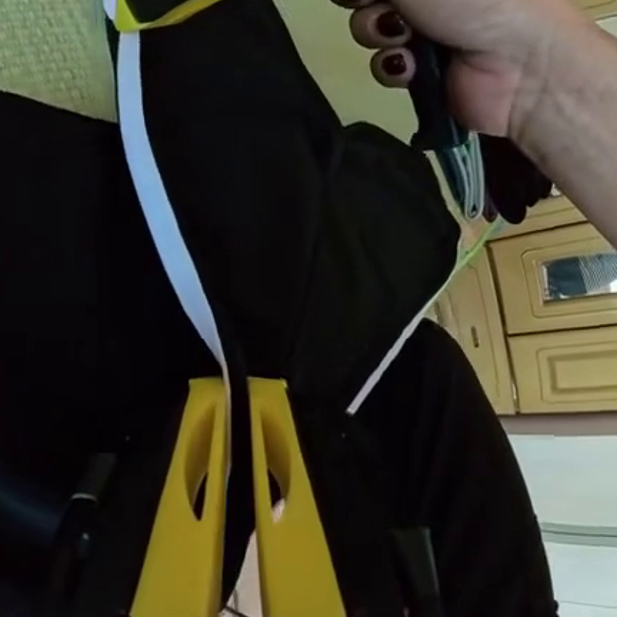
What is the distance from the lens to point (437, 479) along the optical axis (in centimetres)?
39.2

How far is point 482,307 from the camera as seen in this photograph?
2010mm

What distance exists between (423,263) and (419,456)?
0.793 ft

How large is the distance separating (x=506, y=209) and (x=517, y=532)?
2.220 feet

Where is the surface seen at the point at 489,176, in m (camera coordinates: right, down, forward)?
(0.384, -0.289, 0.814)

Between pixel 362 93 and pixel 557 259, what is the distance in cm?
158.0

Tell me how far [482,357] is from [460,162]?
5.077ft

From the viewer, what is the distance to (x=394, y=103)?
0.71 metres

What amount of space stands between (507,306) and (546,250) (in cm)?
33.9

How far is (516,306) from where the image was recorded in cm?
191.4

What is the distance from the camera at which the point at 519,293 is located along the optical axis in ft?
6.20

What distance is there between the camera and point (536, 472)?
6.665 feet

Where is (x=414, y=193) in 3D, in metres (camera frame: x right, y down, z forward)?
(0.147, -0.160, 0.547)

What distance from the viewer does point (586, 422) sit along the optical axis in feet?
6.03

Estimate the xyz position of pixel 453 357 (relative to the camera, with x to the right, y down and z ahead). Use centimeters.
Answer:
(17.5, 5.3, 47.2)

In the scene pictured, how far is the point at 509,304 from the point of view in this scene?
1936 mm

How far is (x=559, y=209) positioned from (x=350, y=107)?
1585mm

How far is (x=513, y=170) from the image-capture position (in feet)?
2.60
